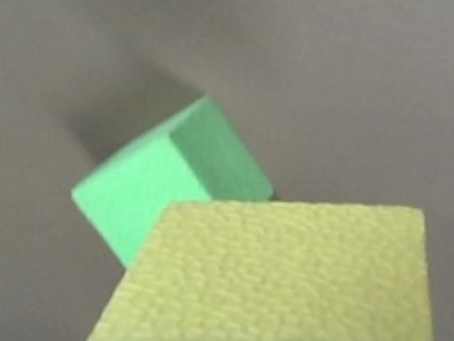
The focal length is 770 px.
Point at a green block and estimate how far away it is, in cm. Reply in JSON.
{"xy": [193, 159], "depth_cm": 34.7}
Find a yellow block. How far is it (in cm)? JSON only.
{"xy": [264, 340], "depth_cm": 12.7}
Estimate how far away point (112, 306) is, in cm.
13.6
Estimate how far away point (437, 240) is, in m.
0.395
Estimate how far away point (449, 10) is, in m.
0.353
